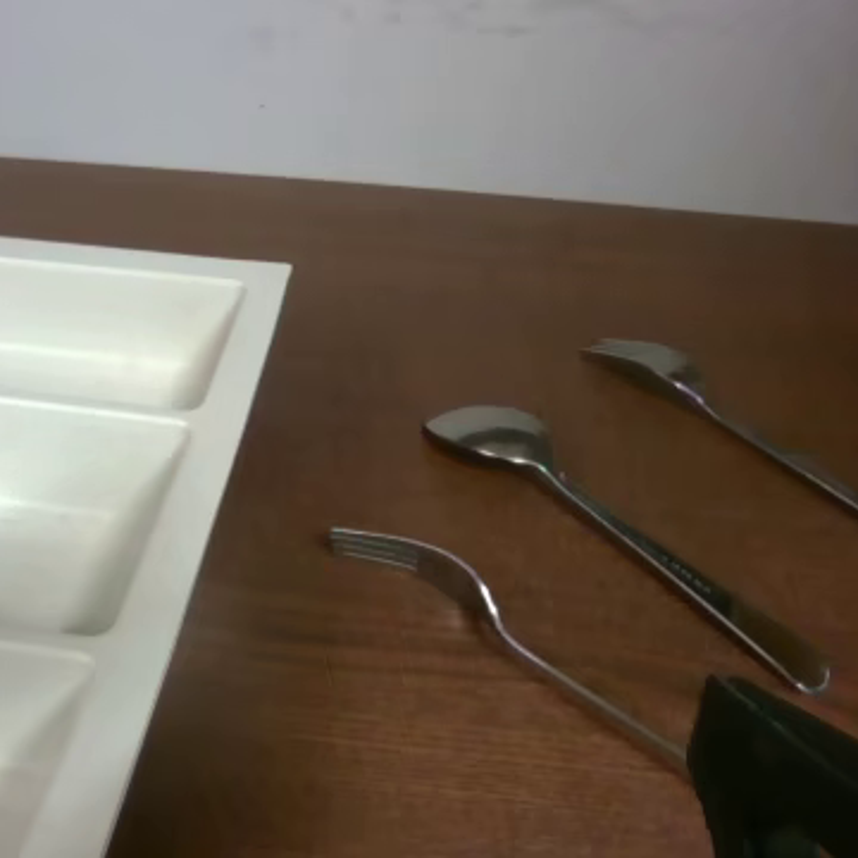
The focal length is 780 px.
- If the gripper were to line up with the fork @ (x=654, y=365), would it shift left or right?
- Right
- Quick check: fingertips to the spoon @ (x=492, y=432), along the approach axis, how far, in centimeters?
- 25.0 cm
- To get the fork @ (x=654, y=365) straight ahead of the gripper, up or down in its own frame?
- Down
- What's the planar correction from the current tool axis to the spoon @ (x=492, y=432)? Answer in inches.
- 3.1 in right; 3.1 in down
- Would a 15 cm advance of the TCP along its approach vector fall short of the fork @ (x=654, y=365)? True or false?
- True
